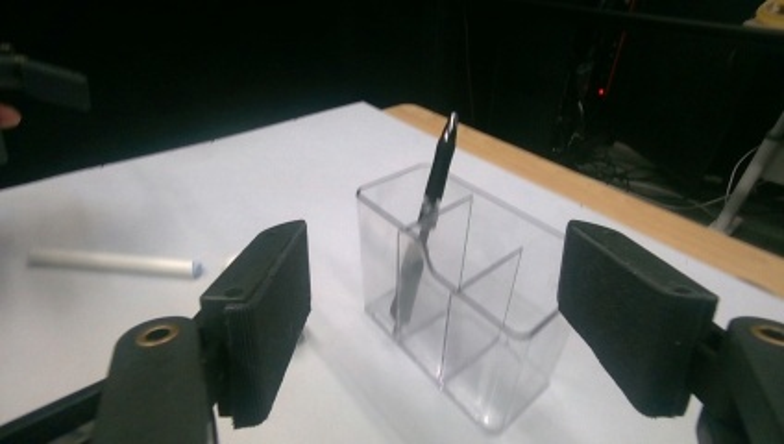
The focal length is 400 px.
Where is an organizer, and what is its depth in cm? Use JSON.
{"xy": [477, 328], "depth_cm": 19.1}
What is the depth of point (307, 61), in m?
1.004
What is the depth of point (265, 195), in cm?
43.2
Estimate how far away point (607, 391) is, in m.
0.247
